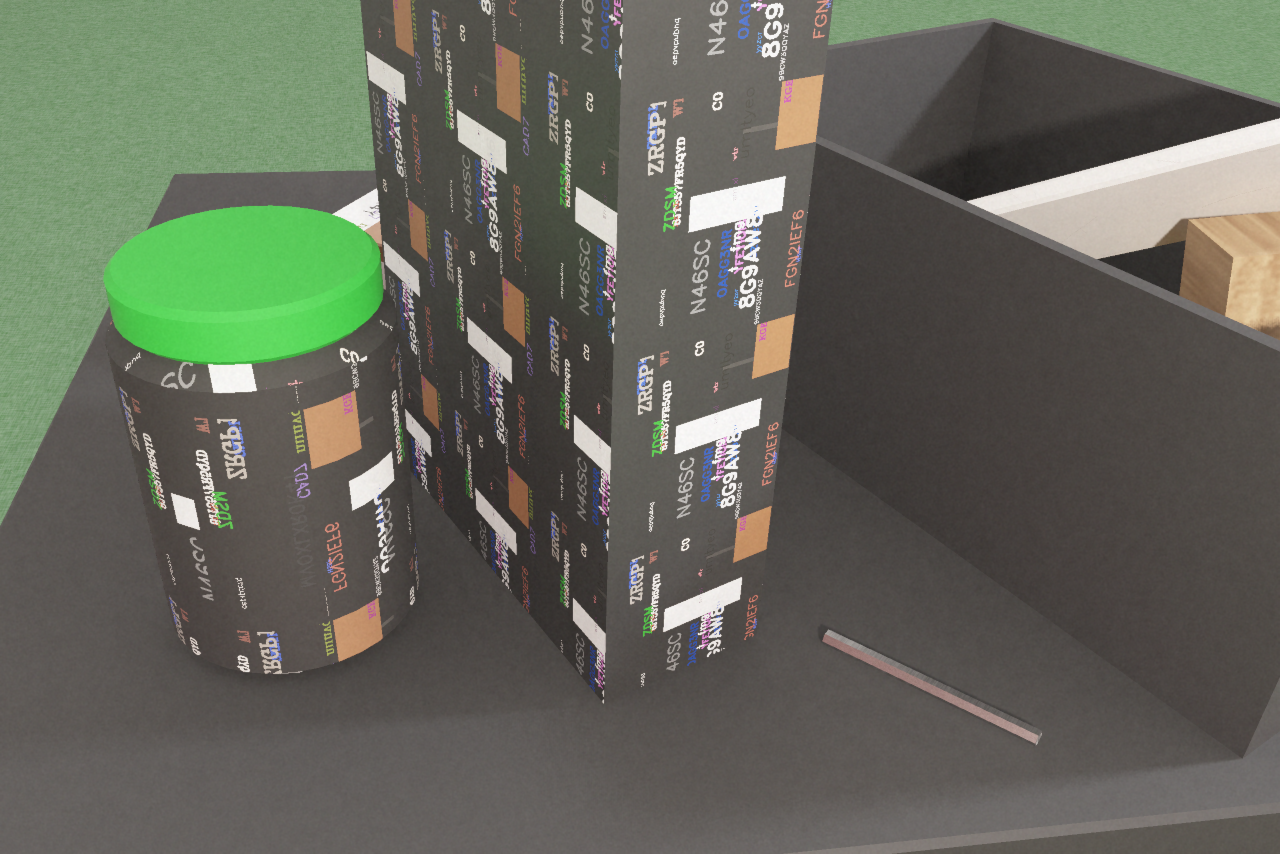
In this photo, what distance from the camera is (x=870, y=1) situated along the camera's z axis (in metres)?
3.907

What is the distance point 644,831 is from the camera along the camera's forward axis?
0.312 metres

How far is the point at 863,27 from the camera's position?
11.867ft

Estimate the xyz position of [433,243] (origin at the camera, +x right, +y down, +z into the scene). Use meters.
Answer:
(-0.064, -0.056, 0.363)

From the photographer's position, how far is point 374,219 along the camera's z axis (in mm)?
483

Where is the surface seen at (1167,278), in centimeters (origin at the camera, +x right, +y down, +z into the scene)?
(23.9, -6.7, 53.4)

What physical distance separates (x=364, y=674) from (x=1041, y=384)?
225mm

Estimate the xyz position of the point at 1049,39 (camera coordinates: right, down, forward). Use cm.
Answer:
(19.1, -18.0, 54.9)

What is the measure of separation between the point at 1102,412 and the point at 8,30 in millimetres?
3626

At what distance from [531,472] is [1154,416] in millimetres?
179

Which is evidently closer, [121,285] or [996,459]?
[121,285]

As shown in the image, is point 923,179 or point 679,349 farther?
point 923,179

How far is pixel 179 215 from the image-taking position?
0.638 metres

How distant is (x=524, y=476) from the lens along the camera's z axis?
35.2 cm

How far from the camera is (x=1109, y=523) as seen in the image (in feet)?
1.170

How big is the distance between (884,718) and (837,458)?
0.130 metres

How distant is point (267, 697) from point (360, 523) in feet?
0.204

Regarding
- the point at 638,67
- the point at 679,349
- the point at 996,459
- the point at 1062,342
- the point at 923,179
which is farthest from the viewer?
the point at 923,179

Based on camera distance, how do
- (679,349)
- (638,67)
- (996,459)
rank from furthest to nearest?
(996,459) → (679,349) → (638,67)

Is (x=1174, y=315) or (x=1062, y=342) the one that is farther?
(x=1062, y=342)

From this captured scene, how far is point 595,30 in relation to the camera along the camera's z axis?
25.2 centimetres

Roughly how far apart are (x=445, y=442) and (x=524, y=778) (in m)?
0.125

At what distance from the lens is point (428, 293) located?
37.8 cm
